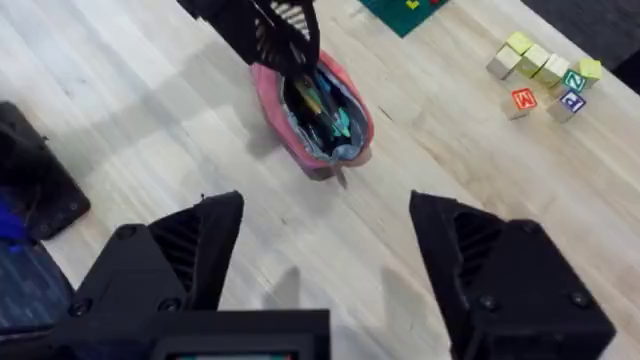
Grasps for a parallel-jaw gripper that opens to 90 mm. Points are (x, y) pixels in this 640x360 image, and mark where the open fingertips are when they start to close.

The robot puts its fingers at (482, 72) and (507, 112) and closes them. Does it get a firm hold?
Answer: No

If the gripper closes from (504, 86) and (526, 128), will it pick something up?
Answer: Yes

